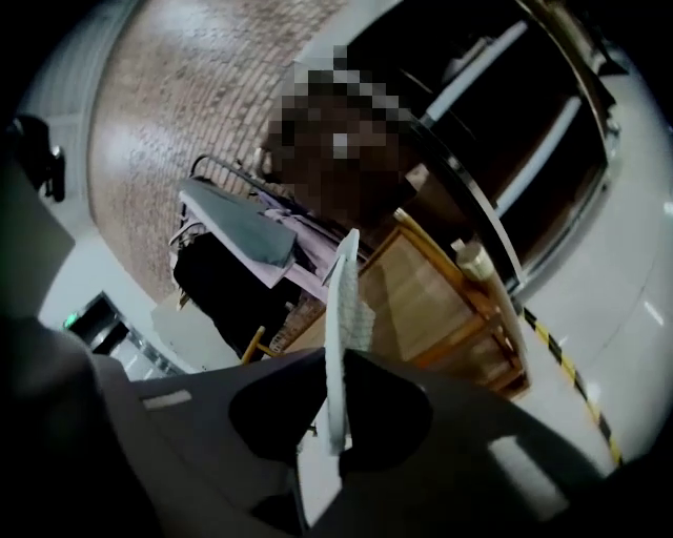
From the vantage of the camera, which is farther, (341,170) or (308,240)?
(308,240)

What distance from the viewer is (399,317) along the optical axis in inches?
7.77

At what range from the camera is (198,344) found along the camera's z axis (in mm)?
1204

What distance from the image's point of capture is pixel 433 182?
0.310m

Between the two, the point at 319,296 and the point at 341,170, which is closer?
the point at 341,170

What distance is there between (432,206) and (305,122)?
347 millimetres

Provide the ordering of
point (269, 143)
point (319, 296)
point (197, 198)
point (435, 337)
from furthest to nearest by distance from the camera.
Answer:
point (319, 296)
point (197, 198)
point (269, 143)
point (435, 337)

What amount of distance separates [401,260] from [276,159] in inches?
15.10

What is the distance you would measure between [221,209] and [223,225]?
4.7 cm

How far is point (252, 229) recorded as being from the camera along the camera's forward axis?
401 millimetres

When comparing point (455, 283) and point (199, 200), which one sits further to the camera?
point (199, 200)

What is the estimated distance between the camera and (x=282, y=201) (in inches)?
22.86

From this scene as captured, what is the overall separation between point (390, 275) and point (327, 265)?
268mm

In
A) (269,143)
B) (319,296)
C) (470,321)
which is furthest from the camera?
(319,296)

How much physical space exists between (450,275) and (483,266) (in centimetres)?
6.1

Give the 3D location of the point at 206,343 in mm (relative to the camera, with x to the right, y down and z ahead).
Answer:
(-1349, 775, 1260)

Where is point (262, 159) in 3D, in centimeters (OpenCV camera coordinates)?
(-19.1, -27.4, 33.2)

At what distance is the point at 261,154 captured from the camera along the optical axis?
1.056 feet

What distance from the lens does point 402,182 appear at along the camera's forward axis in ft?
1.081

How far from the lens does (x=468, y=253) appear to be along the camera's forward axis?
10.2 centimetres

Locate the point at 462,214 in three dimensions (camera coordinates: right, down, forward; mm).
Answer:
(318, -136, 336)

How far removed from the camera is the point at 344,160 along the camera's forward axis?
11.96 inches

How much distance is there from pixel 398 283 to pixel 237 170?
2.379 feet
